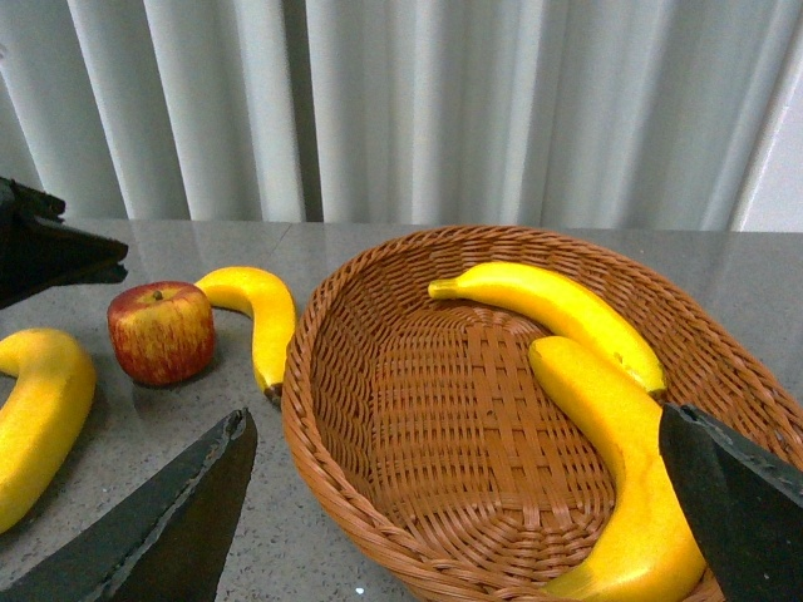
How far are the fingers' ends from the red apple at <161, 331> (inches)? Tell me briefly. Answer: Around 11.2 inches, I'd say.
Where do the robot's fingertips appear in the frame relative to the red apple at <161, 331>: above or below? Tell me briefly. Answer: The robot's fingertips appear below the red apple at <161, 331> in the frame.
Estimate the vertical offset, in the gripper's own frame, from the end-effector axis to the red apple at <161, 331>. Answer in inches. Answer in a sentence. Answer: It's 4.3 inches down in the gripper's frame.
